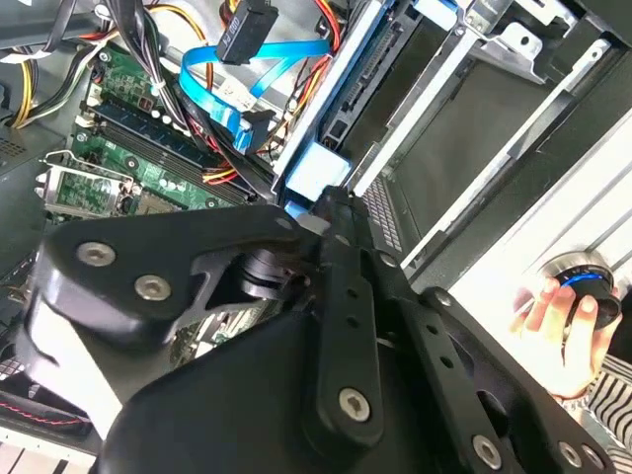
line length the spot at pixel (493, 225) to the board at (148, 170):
28.0cm
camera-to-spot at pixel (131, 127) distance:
28.7cm
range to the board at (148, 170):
33.7cm
